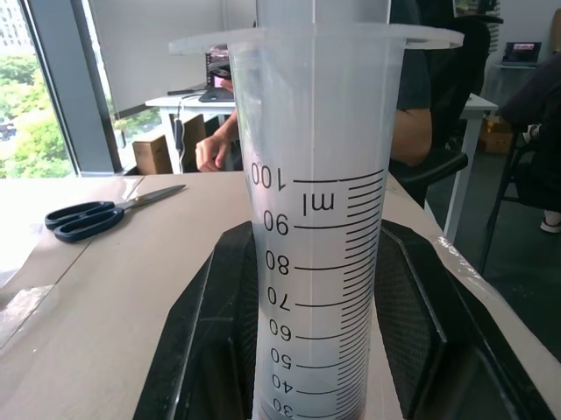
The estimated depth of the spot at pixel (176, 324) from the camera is 6.2 centimeters.
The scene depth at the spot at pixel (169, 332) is 6.1 centimeters.
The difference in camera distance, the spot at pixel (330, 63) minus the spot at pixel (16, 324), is -19.5 centimeters.
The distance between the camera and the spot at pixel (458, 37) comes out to 6.4 centimeters.
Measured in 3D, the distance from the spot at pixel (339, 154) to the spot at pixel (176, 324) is 4.4 centimeters.
